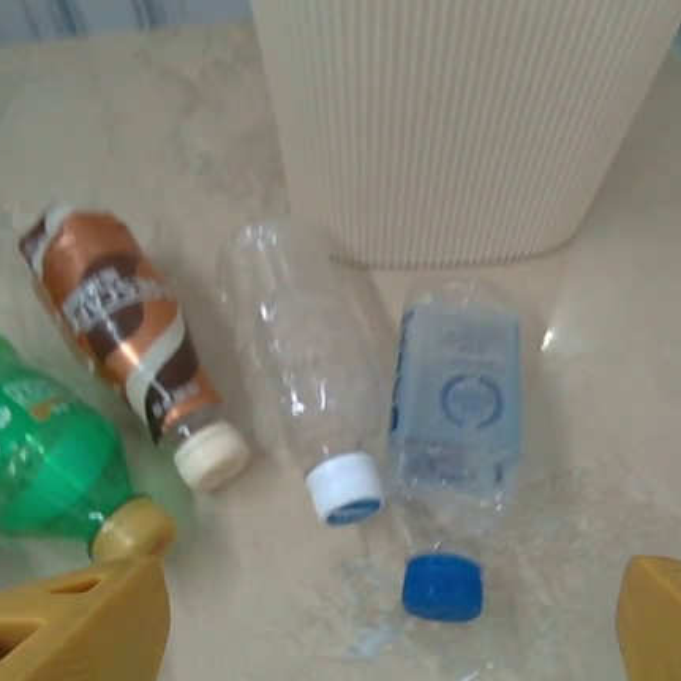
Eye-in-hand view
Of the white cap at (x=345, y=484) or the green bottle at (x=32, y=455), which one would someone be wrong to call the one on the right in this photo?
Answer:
the green bottle
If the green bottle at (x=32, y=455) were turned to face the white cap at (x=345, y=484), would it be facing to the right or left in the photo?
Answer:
right
